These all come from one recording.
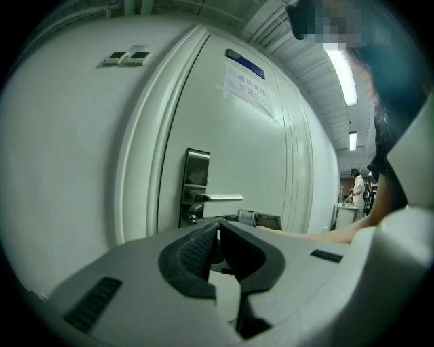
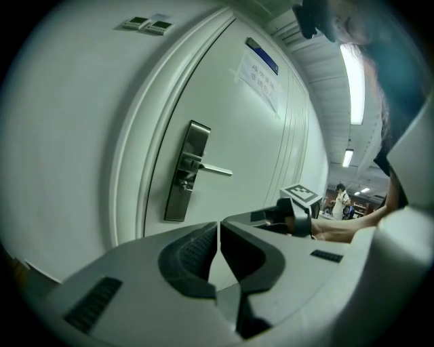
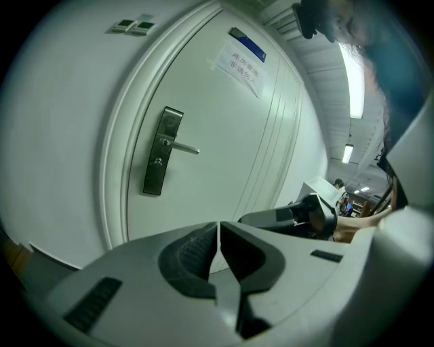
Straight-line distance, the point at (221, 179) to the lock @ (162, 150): 30 cm.
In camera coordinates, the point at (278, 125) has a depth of 61 cm.
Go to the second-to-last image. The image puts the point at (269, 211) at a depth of 16 cm.
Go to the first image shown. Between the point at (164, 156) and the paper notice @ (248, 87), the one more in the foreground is the point at (164, 156).
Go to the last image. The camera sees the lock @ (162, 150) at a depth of 33 cm.
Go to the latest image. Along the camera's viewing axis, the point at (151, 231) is 39 cm out.
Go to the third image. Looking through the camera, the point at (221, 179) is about 50 cm away.
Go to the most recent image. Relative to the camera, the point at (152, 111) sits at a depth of 29 cm.
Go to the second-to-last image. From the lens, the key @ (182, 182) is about 30 cm away.
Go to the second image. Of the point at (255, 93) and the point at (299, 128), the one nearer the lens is the point at (255, 93).
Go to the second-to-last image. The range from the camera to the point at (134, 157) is 22 cm.
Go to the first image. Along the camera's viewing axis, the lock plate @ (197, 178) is 28 cm out.
